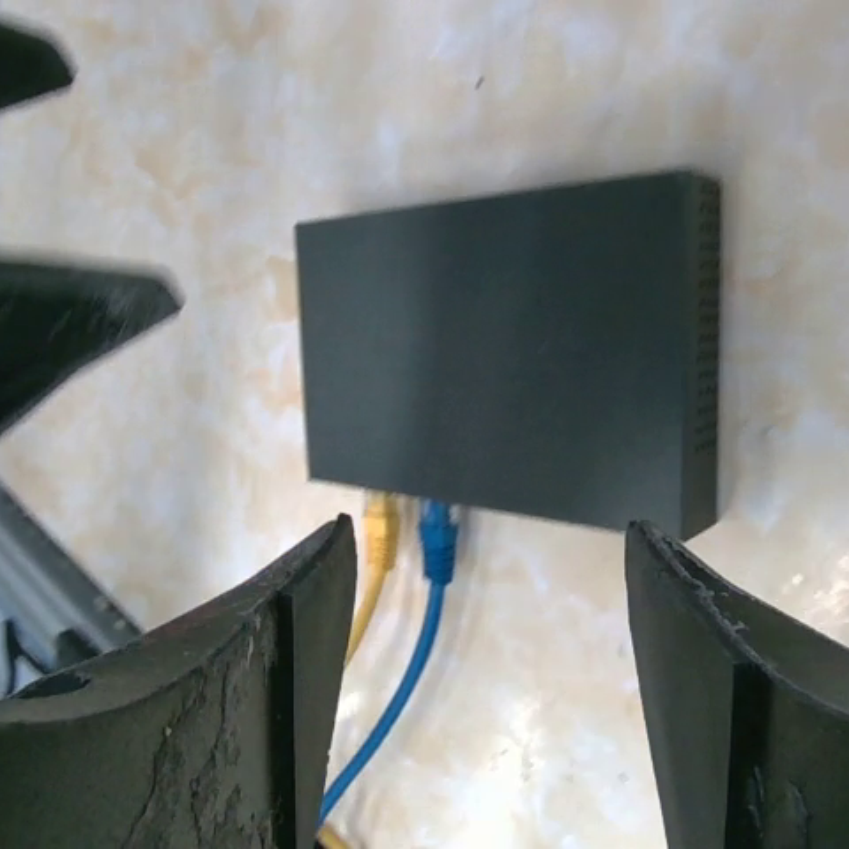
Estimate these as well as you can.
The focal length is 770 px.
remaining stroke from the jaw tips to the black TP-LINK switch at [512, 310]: 4in.
